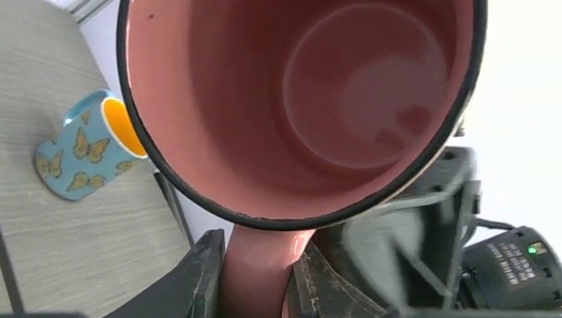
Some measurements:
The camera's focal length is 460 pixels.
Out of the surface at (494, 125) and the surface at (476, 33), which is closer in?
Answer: the surface at (476, 33)
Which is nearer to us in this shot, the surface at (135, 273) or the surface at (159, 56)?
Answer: the surface at (159, 56)
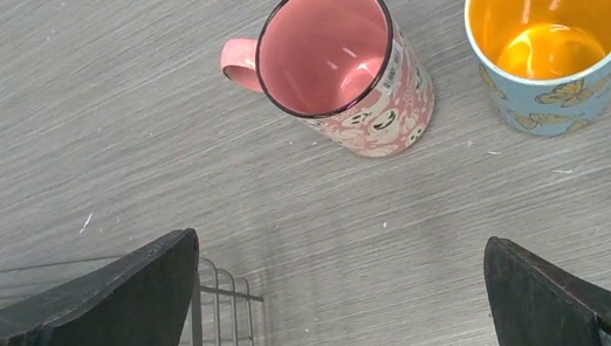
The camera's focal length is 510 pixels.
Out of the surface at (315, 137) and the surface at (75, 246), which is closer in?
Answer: the surface at (315, 137)
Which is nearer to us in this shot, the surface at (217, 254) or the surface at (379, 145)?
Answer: the surface at (379, 145)
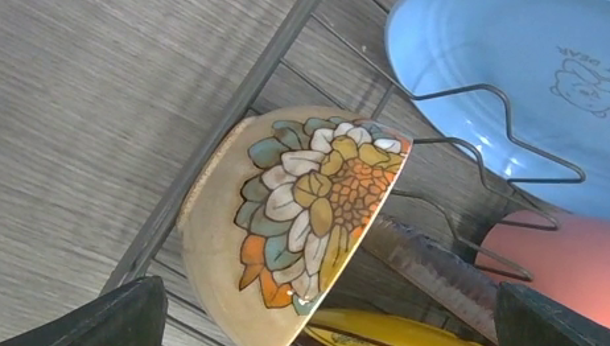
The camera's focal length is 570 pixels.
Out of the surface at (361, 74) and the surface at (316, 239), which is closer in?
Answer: the surface at (316, 239)
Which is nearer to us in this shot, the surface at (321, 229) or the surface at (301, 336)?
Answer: the surface at (321, 229)
